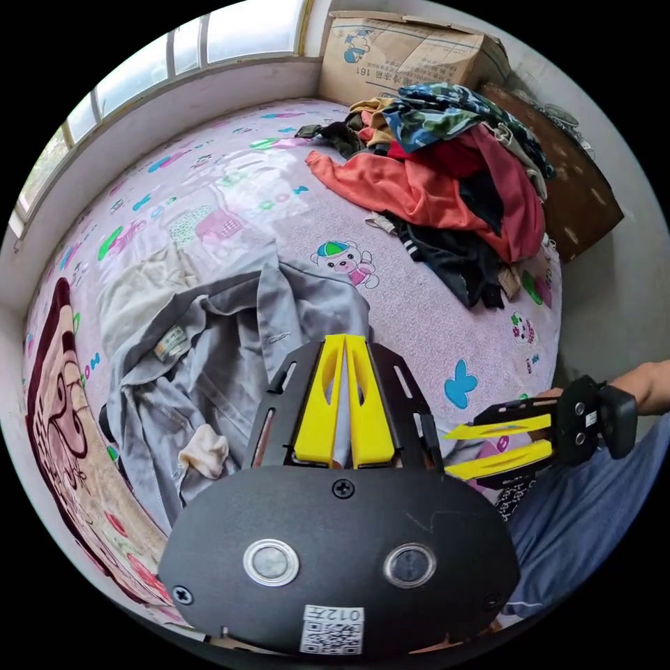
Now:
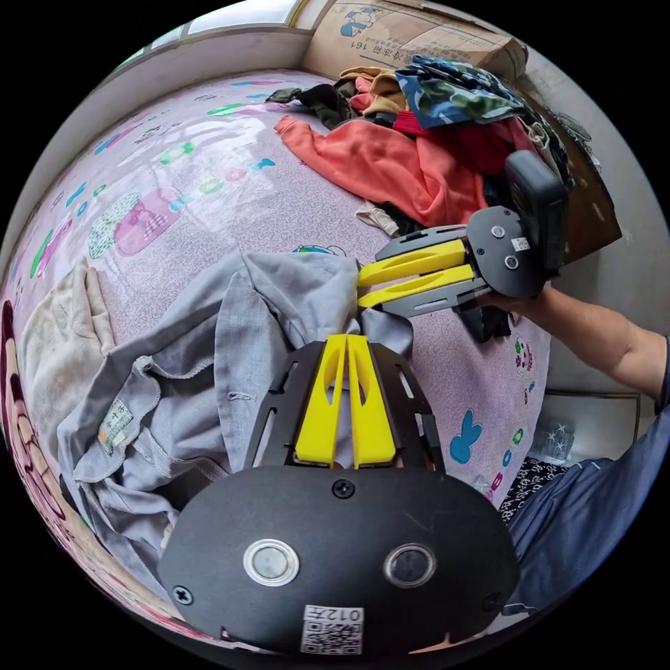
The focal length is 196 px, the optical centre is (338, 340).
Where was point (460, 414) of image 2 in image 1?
[452, 361]
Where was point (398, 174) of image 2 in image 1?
[392, 189]
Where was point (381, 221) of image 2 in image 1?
[382, 224]
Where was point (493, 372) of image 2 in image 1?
[485, 335]
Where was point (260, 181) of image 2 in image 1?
[300, 202]
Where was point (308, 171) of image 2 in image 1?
[332, 194]
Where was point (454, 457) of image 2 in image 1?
[450, 398]
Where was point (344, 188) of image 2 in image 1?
[356, 203]
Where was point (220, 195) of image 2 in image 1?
[273, 210]
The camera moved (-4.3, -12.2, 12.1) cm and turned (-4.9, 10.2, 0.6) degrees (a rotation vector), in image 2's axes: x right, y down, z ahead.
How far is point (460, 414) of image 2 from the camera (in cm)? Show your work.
Same point in image 1: (452, 361)
Lens distortion: too large to triangulate
Depth ~ 28.9 cm
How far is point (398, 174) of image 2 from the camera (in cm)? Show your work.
Same point in image 1: (392, 189)
Lens distortion: too large to triangulate
Depth ~ 26.1 cm
